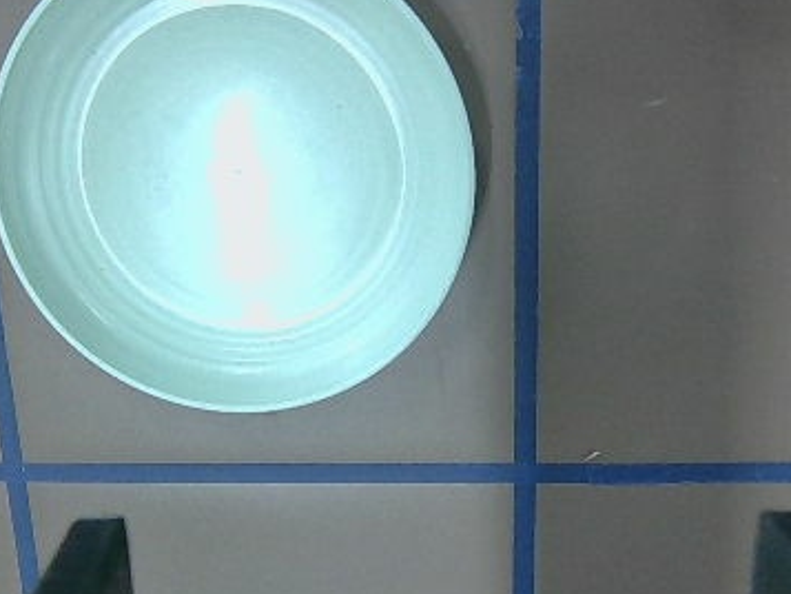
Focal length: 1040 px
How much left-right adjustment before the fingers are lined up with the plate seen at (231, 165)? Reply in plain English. In the left-right direction, the plate seen at (231, 165) is displaced from the claw by 2.9 in to the left.
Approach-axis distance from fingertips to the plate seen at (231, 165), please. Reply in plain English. To be level with the plate seen at (231, 165), the gripper must still advance 11.1 in.
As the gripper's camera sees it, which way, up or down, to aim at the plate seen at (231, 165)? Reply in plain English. In this camera frame, the fingers aim at the plate seen at (231, 165) once they move up.
